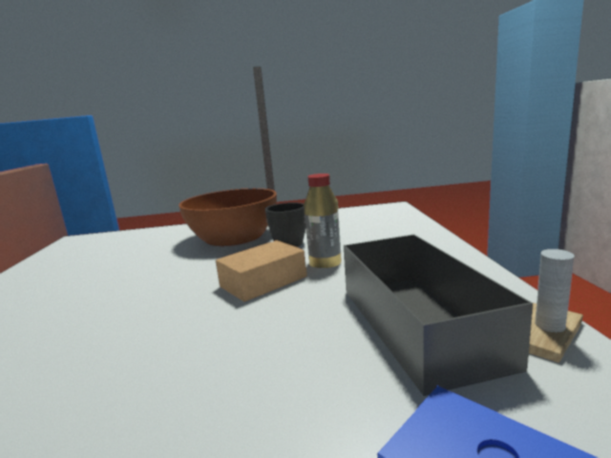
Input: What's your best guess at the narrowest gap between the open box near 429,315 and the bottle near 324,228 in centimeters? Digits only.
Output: 8.1
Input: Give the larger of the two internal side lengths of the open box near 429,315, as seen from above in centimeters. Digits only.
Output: 18.5
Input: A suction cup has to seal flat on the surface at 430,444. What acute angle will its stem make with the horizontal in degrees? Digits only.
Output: 90
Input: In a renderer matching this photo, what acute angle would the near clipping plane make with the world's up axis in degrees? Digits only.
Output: 17
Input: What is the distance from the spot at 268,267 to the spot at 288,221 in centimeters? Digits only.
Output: 14.8
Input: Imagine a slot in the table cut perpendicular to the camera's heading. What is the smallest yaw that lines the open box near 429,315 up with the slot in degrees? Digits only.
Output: 78
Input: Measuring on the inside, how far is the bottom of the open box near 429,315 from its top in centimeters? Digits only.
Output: 5.8
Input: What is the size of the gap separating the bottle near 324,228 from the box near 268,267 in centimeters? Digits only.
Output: 2.8
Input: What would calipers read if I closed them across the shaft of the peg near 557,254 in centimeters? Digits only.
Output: 2.4
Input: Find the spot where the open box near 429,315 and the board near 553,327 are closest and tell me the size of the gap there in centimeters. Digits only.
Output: 0.5
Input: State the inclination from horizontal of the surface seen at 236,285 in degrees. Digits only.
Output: 90
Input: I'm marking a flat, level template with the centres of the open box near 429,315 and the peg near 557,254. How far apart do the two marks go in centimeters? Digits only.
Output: 11.4
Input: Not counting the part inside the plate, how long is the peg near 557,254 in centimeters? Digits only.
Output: 6.8
